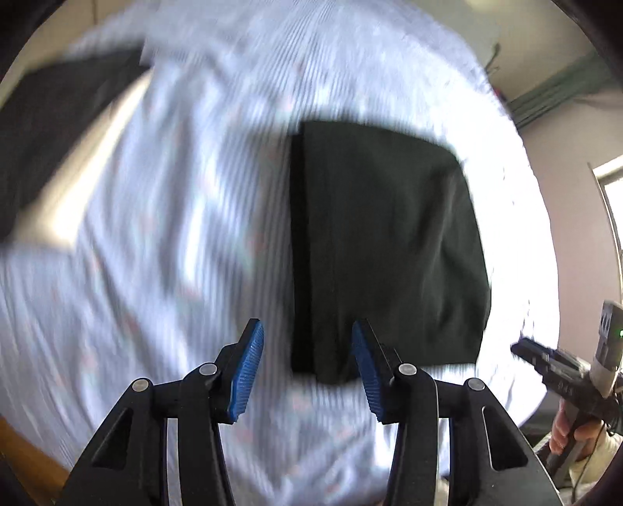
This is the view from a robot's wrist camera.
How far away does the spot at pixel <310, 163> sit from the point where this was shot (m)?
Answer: 0.20 m
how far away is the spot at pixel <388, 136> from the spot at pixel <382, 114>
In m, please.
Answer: 0.09 m
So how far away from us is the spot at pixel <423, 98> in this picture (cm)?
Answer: 36 cm
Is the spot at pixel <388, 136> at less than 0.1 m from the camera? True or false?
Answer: false
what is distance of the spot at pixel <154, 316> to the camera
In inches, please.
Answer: 7 in
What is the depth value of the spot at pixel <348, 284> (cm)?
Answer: 19 cm
